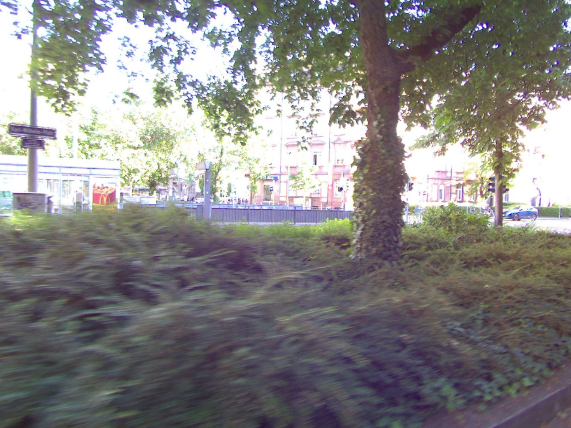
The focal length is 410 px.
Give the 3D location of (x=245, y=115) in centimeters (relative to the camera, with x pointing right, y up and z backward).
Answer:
(-112, 265, -1144)

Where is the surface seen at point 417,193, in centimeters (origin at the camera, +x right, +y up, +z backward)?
(1685, 255, -5446)

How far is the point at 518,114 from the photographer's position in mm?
14658

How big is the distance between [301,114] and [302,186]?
38.5 m

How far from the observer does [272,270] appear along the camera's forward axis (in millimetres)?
4963

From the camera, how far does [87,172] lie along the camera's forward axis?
18589 millimetres

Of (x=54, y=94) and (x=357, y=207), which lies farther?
(x=54, y=94)

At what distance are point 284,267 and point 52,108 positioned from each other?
512 cm

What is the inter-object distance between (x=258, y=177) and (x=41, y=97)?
47863 mm

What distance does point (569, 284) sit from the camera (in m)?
5.24

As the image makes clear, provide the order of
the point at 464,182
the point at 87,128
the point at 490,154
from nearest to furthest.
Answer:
the point at 490,154 → the point at 87,128 → the point at 464,182

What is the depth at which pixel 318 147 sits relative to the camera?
172ft

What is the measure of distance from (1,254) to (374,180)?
458 centimetres

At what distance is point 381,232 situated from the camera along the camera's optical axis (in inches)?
233

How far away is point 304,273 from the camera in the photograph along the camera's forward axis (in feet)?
17.7

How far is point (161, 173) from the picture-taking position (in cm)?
3876

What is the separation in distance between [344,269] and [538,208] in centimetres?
5935

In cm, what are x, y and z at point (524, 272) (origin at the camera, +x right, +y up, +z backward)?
(296, -71, -541)

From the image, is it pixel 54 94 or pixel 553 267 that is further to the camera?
pixel 54 94

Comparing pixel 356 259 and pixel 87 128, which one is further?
pixel 87 128

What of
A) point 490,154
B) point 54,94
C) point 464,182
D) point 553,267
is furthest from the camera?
point 464,182

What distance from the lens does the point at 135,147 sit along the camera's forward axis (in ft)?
118

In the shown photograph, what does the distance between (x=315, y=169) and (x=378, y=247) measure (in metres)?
47.1
